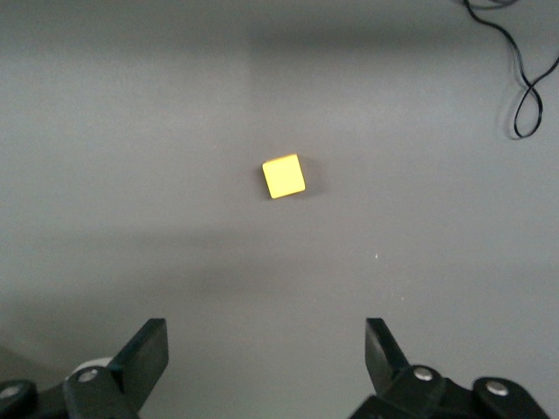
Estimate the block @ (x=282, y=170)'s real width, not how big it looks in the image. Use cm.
I'd estimate 5.0 centimeters.

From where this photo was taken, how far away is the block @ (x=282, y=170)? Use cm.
47.6 centimeters or so.

